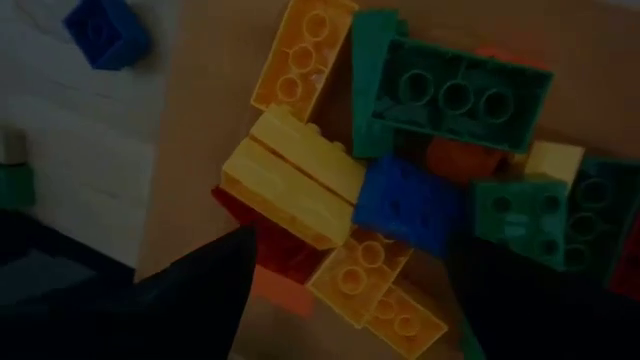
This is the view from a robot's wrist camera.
**Question:** For a vector drawn from the blue brick near column 410, row 206 to the green brick near column 518, row 205 in image coordinates, does its horizontal component point right or left?
**Answer:** right

**Question:** To bring the green brick near column 518, row 205 within the gripper's grasp, should the gripper travel toward the camera image's left side?
**Answer:** no

**Question:** If this image had been mistakenly mirrored left-to-right, on which side of the blue brick near column 410, row 206 would the yellow brick near column 263, row 181 appear, right or left?
**Answer:** right

